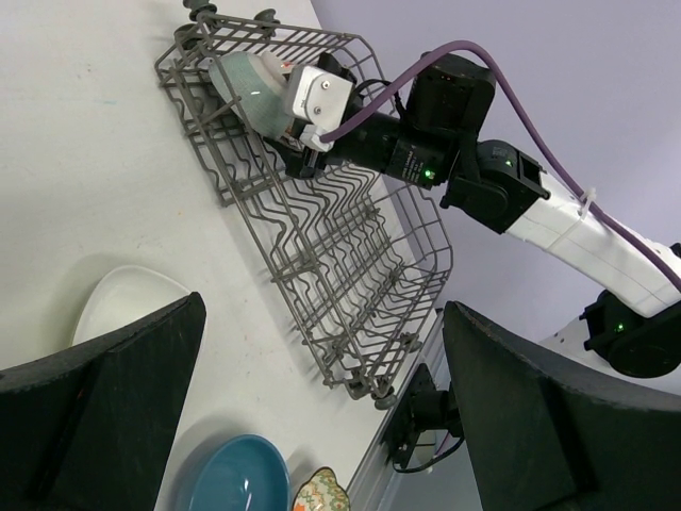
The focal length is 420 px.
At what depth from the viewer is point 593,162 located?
0.708 m

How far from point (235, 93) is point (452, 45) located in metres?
0.220

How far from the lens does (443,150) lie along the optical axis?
382 millimetres

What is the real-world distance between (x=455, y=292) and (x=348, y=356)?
39.8 centimetres

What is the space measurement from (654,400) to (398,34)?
83.1 centimetres

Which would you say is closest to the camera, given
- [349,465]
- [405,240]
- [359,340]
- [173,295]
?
[173,295]

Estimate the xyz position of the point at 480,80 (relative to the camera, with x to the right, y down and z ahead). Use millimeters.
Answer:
(113, -142, 332)

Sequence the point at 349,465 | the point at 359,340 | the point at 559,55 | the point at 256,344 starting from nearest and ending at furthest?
the point at 256,344
the point at 349,465
the point at 359,340
the point at 559,55

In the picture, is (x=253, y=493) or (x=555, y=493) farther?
(x=253, y=493)

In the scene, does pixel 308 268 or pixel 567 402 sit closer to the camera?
pixel 567 402

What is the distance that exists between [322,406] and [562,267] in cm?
54.5

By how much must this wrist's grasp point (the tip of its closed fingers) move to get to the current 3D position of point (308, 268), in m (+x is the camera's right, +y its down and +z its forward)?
(-0.035, -0.003, 0.407)

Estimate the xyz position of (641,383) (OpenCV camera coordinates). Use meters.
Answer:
(0.335, 0.139, 0.457)

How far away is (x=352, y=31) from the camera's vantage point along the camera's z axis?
31.46 inches

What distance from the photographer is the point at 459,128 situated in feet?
1.194

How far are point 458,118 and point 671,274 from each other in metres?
0.253

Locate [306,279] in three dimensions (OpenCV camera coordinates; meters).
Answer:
(-0.043, 0.029, 0.567)

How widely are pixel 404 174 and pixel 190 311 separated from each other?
0.305 meters

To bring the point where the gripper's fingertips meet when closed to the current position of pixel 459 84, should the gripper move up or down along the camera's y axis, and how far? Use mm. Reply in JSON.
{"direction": "up", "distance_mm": 158}

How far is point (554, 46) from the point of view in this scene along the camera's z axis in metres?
0.672

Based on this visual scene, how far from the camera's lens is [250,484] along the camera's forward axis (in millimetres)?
403

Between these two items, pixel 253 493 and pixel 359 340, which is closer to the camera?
pixel 253 493

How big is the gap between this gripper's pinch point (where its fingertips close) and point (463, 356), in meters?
0.051

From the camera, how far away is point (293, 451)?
476 mm

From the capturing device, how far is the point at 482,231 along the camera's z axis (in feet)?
2.729

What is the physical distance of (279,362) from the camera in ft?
1.610

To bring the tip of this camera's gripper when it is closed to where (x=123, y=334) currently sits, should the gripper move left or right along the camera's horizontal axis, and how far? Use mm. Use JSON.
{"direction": "left", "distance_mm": 48}
